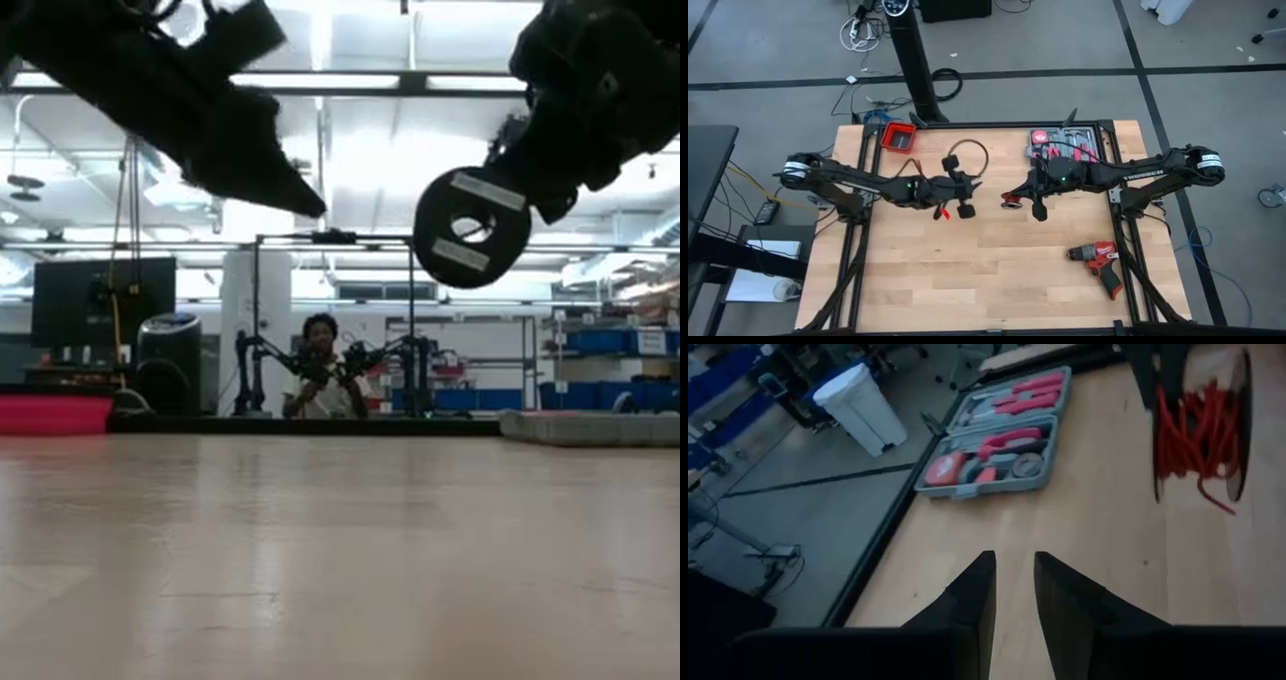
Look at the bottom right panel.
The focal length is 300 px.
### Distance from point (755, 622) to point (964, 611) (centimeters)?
216.9

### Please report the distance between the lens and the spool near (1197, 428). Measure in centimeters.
13.3

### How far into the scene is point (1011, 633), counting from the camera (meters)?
0.273

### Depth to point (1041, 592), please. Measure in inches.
3.7

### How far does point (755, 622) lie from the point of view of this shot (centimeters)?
168.9

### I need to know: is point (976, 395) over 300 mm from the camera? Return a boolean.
True

